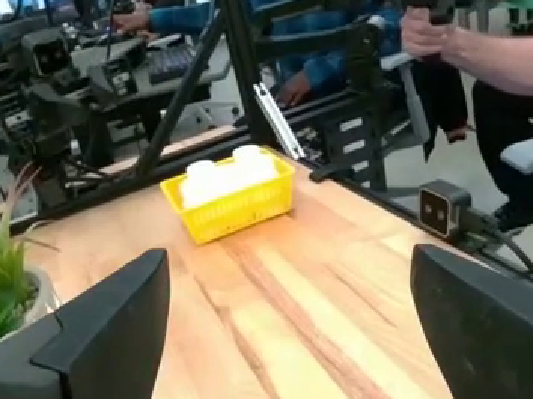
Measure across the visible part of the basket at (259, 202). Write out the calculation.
Physical size ~ 14.5 cm
Opposite edges: (178, 214), (293, 172)
Size in pixels = sqrt((293 - 178)**2 + (214 - 172)**2) = 122 px
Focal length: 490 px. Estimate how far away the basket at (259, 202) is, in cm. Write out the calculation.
Depth = focal length * physical size / size in pixels = 490 * 14.5 / 122 = 58.2 cm
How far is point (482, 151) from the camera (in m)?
1.753
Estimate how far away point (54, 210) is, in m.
0.760
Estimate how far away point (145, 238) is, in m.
0.631
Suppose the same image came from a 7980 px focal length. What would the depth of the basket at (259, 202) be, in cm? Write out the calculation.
Depth = focal length * physical size / size in pixels = 7980 * 14.5 / 122 = 948.4 cm
